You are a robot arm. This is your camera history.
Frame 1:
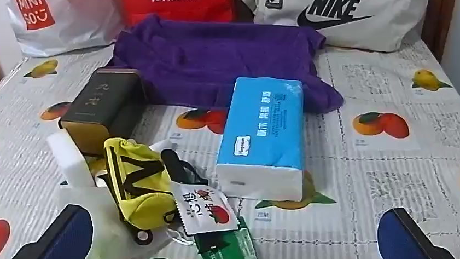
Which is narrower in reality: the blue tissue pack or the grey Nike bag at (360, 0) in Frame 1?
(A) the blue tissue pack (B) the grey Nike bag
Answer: A
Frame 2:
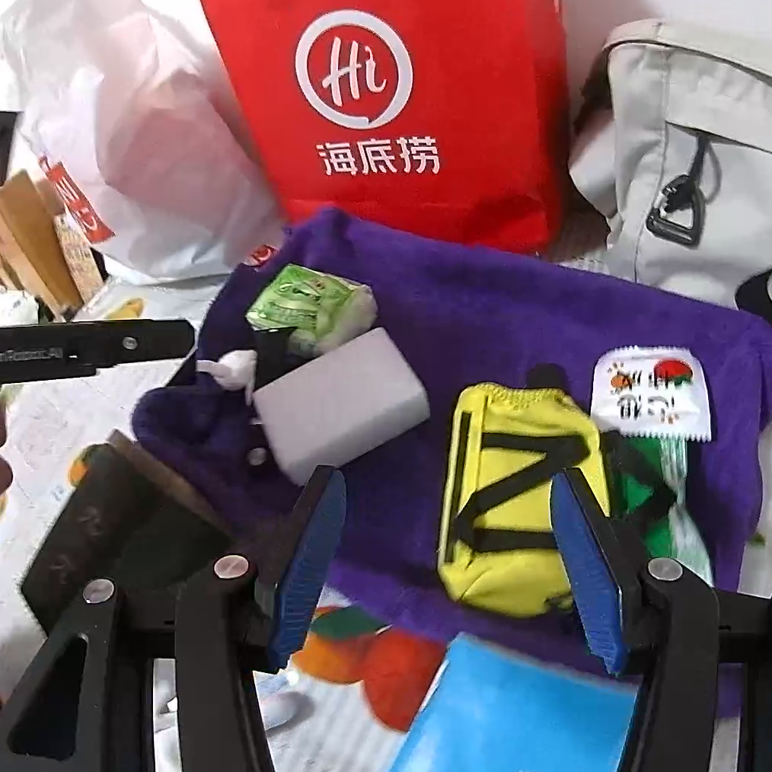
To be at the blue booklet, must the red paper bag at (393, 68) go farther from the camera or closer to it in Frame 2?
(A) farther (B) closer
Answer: B
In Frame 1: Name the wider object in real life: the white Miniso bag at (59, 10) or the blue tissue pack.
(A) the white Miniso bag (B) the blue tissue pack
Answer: A
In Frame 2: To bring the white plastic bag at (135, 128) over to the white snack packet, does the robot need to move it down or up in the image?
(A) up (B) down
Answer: B
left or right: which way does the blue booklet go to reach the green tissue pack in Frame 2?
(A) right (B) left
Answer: B
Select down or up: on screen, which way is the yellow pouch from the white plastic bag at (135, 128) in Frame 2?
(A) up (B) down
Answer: B
